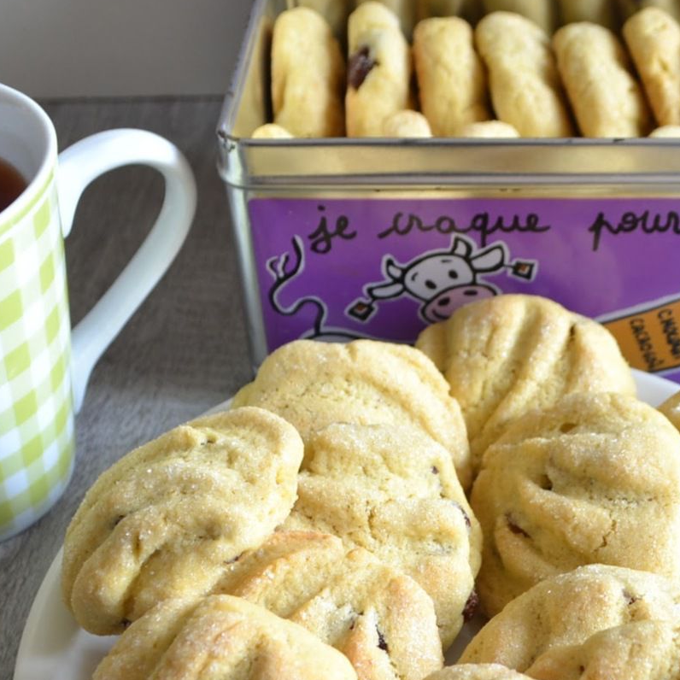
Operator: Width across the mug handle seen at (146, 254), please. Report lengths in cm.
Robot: 3.0 cm wide.
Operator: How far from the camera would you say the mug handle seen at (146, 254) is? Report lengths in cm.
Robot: Maybe 40.9 cm.
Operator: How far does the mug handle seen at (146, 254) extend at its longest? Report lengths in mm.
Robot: 71 mm end to end.
